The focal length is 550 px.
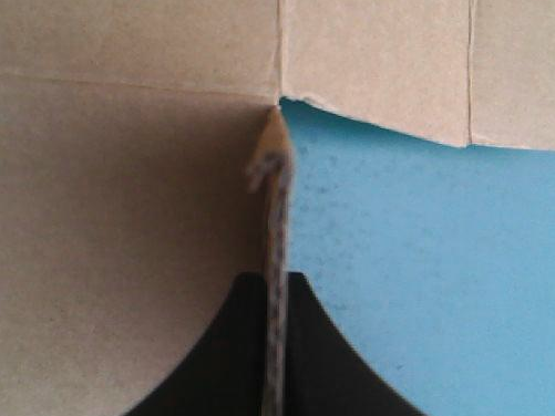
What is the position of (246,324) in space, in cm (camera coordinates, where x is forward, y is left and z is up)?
(9.6, 0.5, -2.0)

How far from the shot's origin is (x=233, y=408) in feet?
0.236

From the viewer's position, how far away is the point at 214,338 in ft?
0.301

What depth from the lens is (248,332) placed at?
0.306 ft

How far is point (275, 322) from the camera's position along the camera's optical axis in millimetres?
106

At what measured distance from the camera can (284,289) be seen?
0.362 feet

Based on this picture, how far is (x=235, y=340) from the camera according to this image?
0.091 m

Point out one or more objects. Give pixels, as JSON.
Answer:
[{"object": "box", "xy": [76, 206]}]

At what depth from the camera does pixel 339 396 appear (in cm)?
7.6

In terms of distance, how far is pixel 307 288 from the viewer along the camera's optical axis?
11.1cm
